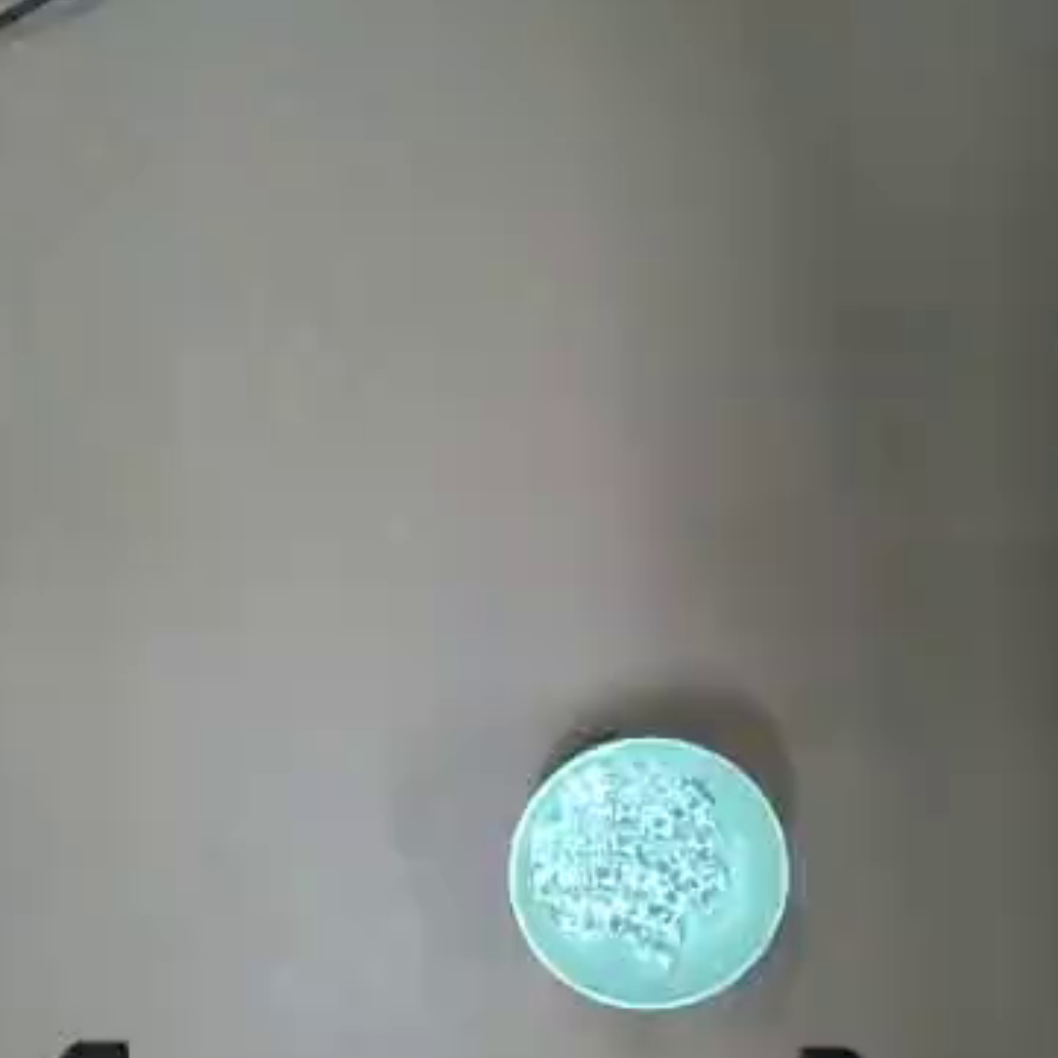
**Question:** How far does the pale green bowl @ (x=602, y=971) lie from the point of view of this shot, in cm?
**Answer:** 57.5 cm.

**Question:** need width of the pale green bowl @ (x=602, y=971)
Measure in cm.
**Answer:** 13.7 cm.

